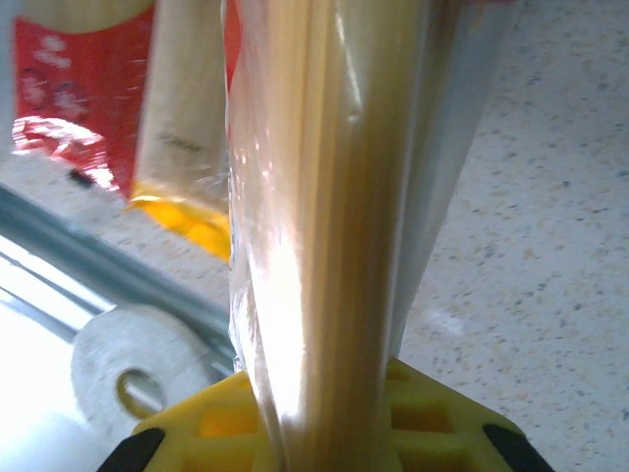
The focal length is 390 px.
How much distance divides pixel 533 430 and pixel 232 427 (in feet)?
0.644

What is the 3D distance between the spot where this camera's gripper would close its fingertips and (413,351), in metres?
0.128

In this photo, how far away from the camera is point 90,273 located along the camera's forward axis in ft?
0.877

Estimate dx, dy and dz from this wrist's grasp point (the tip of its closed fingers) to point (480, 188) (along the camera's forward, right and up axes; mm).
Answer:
(84, 74, 58)

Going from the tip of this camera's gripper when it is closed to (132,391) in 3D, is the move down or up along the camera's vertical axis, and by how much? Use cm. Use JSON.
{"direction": "down", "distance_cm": 7.5}

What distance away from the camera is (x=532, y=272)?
0.179 meters

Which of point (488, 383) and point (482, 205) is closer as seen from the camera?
point (482, 205)

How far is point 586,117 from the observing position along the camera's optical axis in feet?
0.516

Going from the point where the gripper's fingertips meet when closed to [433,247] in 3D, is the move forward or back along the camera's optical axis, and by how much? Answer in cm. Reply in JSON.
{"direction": "forward", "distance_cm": 9.6}

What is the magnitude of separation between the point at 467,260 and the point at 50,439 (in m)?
0.380

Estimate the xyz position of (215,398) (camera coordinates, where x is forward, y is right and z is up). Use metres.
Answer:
(0.071, -0.019, -0.029)

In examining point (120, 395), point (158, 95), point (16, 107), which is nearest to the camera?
point (158, 95)

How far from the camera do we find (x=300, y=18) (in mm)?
47

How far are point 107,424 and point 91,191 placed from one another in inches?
6.66

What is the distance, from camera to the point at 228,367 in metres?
0.250

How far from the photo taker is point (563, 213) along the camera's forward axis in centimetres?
16.9

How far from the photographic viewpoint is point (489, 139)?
0.558 ft

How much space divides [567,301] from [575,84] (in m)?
0.096

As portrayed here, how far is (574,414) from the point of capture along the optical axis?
190mm

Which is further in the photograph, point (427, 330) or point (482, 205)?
point (427, 330)

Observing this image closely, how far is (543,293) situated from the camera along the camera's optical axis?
0.180 metres

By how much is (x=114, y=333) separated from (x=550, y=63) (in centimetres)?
28.9

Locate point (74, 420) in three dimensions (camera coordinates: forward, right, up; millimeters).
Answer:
(317, -201, -150)

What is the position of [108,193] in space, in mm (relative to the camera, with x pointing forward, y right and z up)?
(243, -132, 30)

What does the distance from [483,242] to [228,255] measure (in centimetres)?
13.0

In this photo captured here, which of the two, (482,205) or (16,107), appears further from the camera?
(16,107)

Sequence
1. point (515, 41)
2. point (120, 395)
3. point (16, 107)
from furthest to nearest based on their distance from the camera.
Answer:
point (120, 395) → point (16, 107) → point (515, 41)
